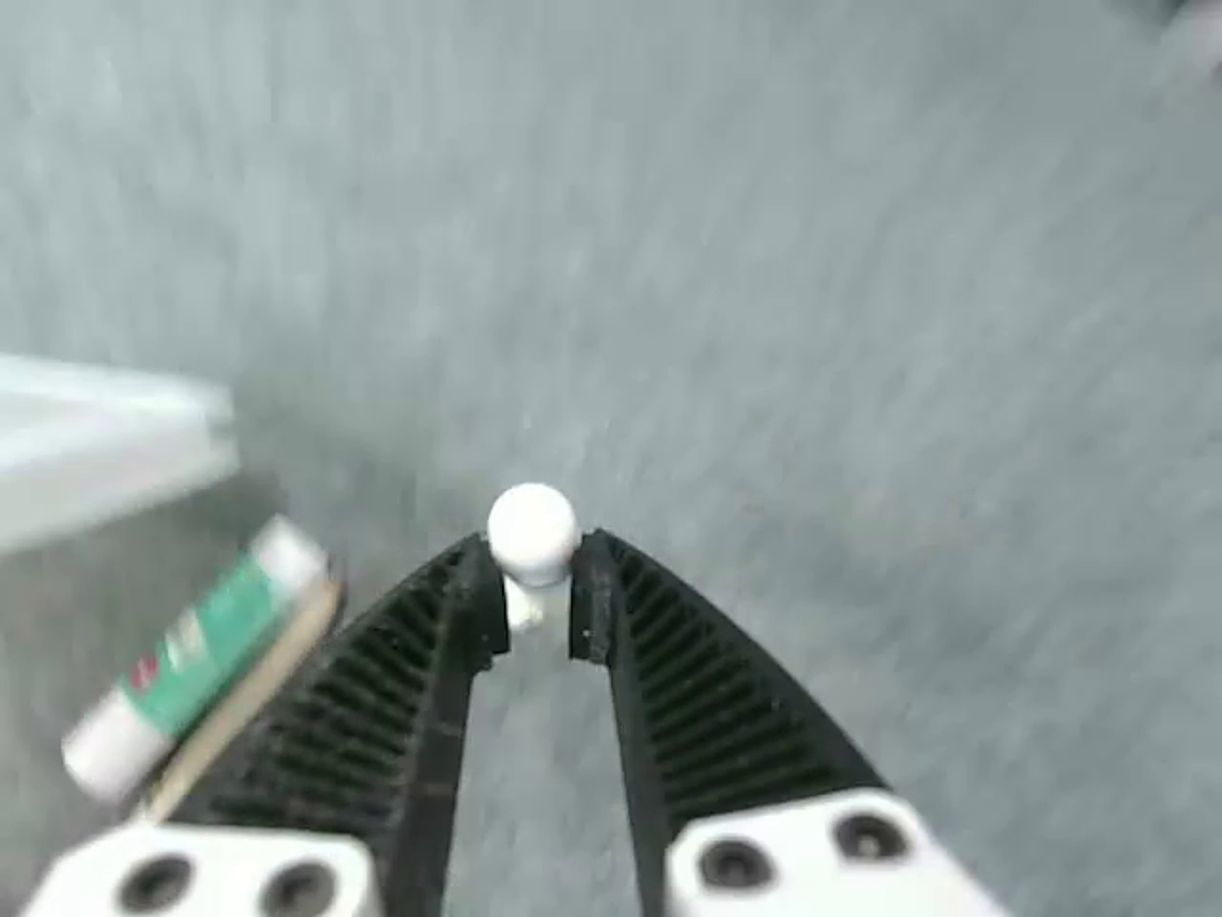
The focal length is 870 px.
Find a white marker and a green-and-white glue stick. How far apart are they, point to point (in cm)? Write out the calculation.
White marker: at (531, 520), depth ≈ 12.9 cm
Green-and-white glue stick: at (149, 707), depth ≈ 22.9 cm
Gap across the image ≈ 12.2 cm
Depth gap = 22.9 - 12.9 = 10.0 cm
Straight-line distance = sqrt(gap across the image^2 + depth gap^2) = sqrt(12.2^2 + 10.0^2) = 15.8 cm
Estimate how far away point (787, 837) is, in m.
0.075
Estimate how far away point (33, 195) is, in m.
0.257
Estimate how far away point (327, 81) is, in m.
0.274
